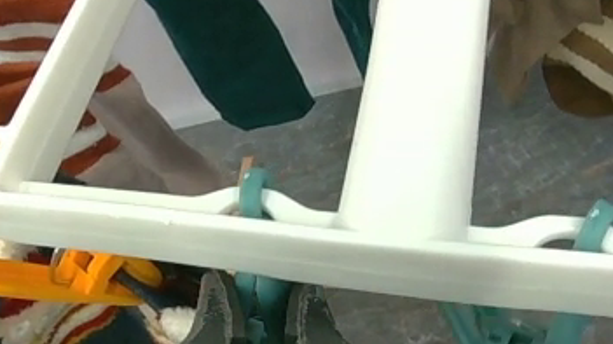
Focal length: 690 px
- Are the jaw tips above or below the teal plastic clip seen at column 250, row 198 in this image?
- In the image, the jaw tips are below the teal plastic clip seen at column 250, row 198.
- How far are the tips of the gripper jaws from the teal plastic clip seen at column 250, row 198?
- Something like 28 millimeters.
